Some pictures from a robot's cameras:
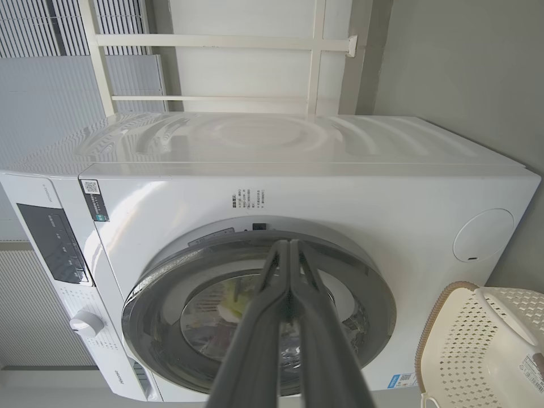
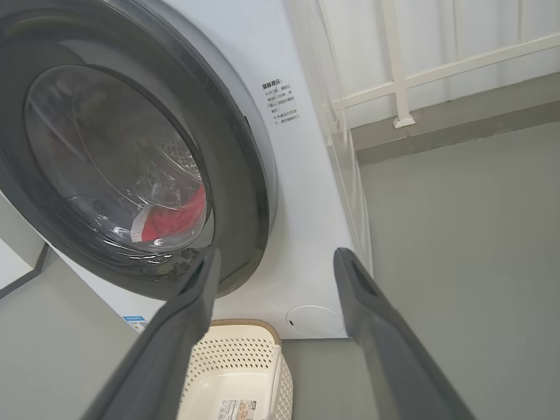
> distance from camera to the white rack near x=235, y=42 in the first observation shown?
846 mm
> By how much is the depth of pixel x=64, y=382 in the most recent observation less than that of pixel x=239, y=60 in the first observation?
209 mm
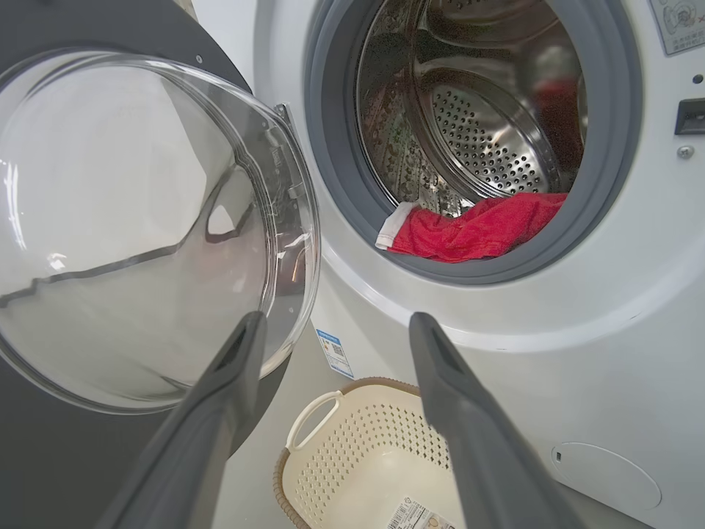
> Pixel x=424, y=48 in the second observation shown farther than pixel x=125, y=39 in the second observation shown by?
559 mm
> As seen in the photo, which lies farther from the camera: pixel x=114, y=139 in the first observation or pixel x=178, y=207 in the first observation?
pixel x=114, y=139 in the first observation
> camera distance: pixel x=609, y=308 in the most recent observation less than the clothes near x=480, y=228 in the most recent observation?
yes
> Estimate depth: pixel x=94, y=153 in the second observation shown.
431 mm
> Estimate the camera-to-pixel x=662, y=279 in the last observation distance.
265 mm
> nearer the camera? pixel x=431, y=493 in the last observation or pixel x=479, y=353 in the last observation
pixel x=479, y=353 in the last observation
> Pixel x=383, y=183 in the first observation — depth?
371 mm
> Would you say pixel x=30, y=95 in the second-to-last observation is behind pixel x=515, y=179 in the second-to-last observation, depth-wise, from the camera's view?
no
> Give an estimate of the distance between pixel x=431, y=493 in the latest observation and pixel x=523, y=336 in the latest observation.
264 mm
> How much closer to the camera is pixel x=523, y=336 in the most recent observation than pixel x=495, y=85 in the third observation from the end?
99 mm
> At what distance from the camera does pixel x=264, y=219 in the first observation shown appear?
386 mm
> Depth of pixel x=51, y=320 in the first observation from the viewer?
1394 mm
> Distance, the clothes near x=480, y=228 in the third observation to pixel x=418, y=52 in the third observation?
340 mm
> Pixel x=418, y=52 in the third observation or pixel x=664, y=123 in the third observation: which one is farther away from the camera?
pixel x=418, y=52 in the third observation
